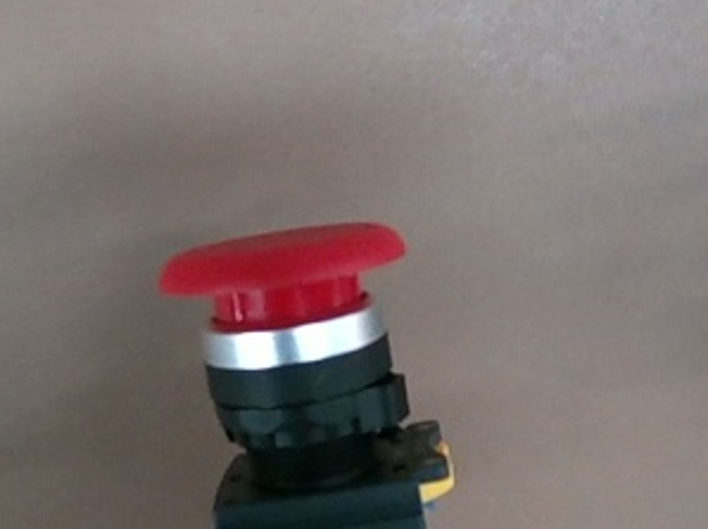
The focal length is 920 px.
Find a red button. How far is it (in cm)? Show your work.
Position in the image: (279, 278)
Endpoints: (173, 294), (382, 264)
Apparent span = sqrt((382 - 173)^2 + (294 - 264)^2) = 211 px
Actual span: about 3.4 cm
Depth = focal length * actual span / apparent span = 920 * 3.4 / 211 = 14.8 cm
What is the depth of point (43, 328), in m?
0.262
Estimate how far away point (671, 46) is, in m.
0.249
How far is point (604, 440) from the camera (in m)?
0.274
